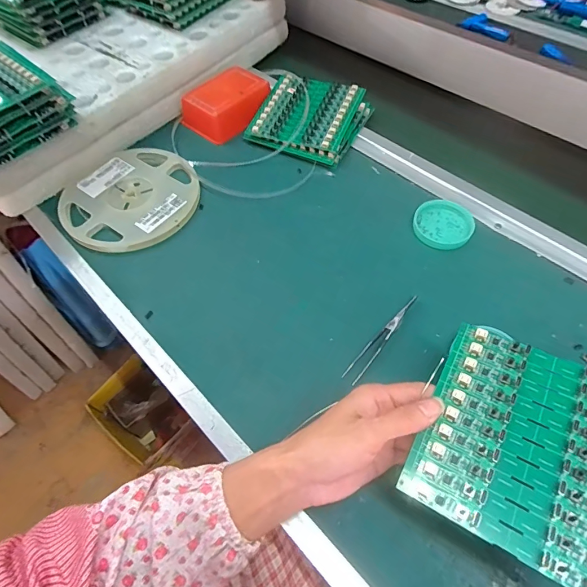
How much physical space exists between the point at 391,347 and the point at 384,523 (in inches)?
5.96

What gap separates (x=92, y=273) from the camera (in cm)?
45.1

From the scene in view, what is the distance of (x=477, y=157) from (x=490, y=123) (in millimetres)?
60

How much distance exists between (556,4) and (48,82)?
0.896 meters

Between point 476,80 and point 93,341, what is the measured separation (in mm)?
1144

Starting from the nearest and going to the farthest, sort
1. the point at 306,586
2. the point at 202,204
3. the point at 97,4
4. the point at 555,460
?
the point at 555,460, the point at 306,586, the point at 202,204, the point at 97,4

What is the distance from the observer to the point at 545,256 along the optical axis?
1.440 ft

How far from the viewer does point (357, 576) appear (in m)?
0.299

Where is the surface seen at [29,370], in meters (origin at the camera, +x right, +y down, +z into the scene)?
(-0.736, 0.213, 1.082)

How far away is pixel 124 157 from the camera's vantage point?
0.547 m

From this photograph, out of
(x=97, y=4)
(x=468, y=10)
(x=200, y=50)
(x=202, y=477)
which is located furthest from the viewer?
(x=468, y=10)

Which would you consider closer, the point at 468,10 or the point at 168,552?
the point at 168,552

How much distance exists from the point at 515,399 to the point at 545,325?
0.507 feet

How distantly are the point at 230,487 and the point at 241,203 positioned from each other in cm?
33.0

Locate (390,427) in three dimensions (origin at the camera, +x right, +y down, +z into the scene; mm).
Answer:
(68, 93, 276)

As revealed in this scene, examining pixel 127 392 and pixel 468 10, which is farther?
pixel 127 392

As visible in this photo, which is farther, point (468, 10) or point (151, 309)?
point (468, 10)

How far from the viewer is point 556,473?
0.258 metres

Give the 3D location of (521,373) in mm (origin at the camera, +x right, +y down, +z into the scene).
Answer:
(168, 58, 291)

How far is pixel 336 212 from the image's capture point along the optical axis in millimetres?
480

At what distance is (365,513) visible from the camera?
1.048 ft

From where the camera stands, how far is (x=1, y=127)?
436mm

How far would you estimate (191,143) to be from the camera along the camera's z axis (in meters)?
0.576
